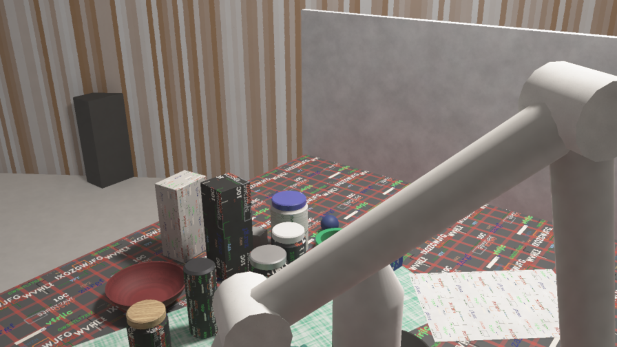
What's the range from the camera to the box at (181, 215) in meters? No need to be exact.

1.16

For this photo, is the bottle at (370, 312) or the ball at (329, 222) closer to the camera?

bottle

From the box at (181, 215), how far is the bowl at (146, 284) in meters? No need to be exact.

0.15

For this image, determine the depth of pixel (530, 274). In meters, please. No need to be exact.

1.15

distance camera pixel (359, 225)
In meters, please. No need to be exact.

0.47

Of the bowl at (146, 284) and pixel (358, 17), which has the smaller depth?

bowl at (146, 284)

Answer this for the image: pixel (474, 288) closer to the camera than pixel (423, 195)?

No.

Quick one: depth of pixel (269, 335) in meters? No need to be exact.

0.49

